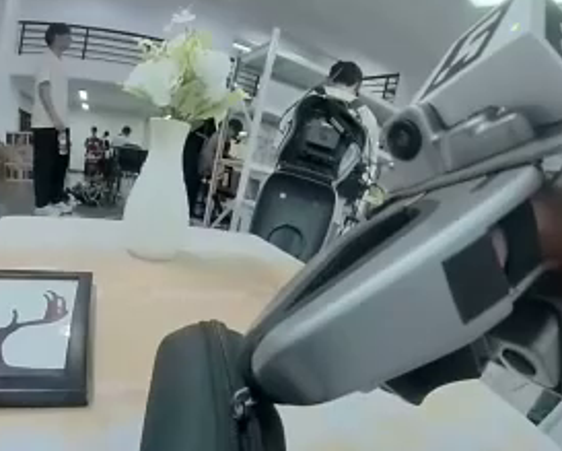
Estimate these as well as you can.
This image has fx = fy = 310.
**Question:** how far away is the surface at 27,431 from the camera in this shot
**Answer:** 10.6 centimeters

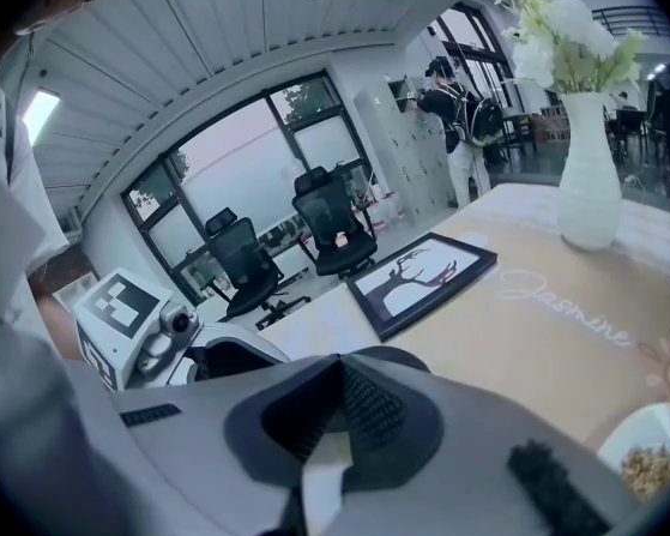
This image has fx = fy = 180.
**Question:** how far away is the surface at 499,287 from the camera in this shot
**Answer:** 17.3 centimeters

